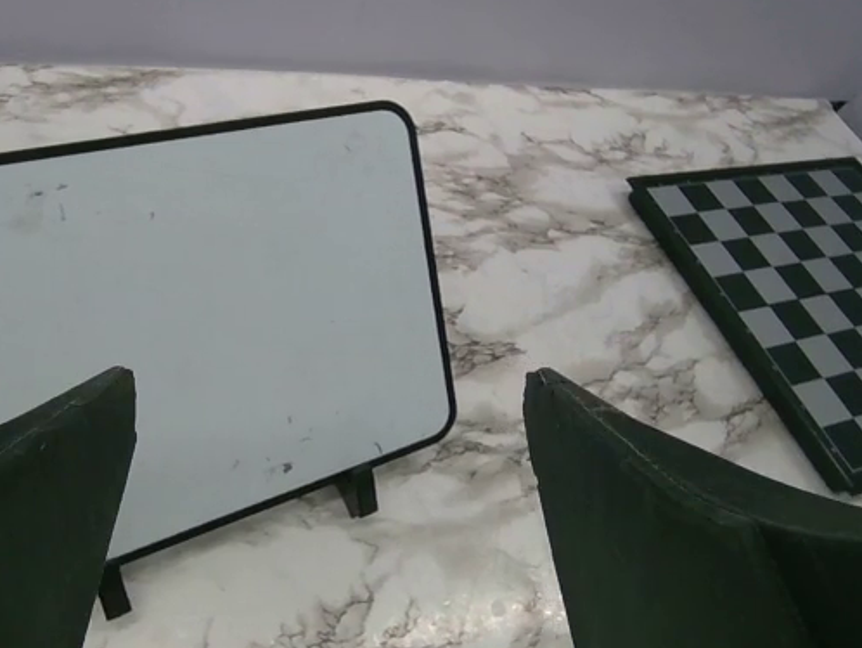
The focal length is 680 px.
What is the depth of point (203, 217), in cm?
34.8
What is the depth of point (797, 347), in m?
0.546
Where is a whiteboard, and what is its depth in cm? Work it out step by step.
Location: (238, 262)
Edge pixels: (104, 141), (159, 543)
Span in the image = sqrt((159 - 104)^2 + (543 - 141)^2) = 406 px
True span: about 20.6 cm
Distance from the camera = focal length * true span / span in the image = 680 * 20.6 / 406 = 34.5 cm
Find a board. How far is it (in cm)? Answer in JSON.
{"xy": [791, 250], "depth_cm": 61.9}
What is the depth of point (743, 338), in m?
0.543
